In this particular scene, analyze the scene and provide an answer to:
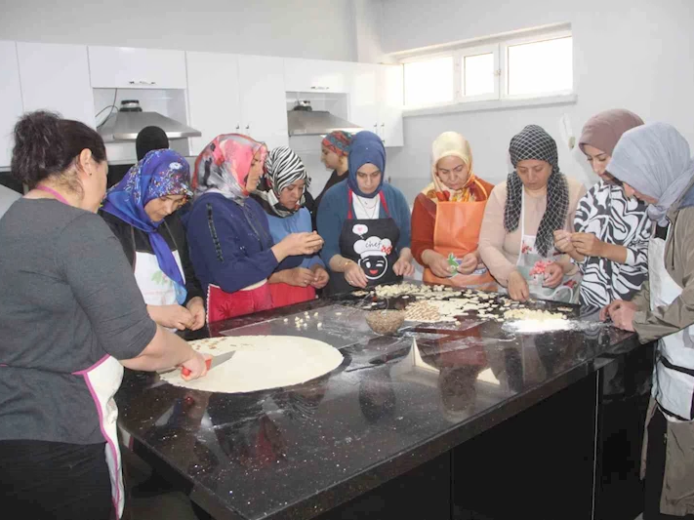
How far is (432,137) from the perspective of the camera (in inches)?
200

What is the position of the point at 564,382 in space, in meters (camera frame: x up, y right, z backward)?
(-0.30, 0.53, -1.46)

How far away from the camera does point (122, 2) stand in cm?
411

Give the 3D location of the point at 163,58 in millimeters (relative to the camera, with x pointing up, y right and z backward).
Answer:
(1312, -1191, -3916)

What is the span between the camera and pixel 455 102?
4.92 meters

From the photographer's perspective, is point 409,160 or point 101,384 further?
point 409,160

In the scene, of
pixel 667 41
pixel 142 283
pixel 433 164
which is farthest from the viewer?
pixel 667 41

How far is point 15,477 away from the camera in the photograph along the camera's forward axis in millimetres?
1160

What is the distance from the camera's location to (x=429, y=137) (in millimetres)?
5094

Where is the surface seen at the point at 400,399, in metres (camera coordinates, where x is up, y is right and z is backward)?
(-0.31, 0.12, -1.33)

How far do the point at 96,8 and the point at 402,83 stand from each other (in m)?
2.57

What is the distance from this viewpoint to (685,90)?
11.6ft

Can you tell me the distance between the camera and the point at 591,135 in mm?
2147

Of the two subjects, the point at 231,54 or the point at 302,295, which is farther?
the point at 231,54

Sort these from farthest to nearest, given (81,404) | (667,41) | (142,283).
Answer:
(667,41) > (142,283) > (81,404)

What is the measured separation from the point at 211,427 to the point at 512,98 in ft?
13.0

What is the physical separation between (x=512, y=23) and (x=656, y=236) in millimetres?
3047

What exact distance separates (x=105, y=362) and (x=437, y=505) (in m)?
0.94

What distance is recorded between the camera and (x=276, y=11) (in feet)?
15.9

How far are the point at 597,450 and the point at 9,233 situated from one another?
1.56 meters

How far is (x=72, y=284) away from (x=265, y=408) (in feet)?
1.55

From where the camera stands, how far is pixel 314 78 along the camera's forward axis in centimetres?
468

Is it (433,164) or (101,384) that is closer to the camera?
(101,384)
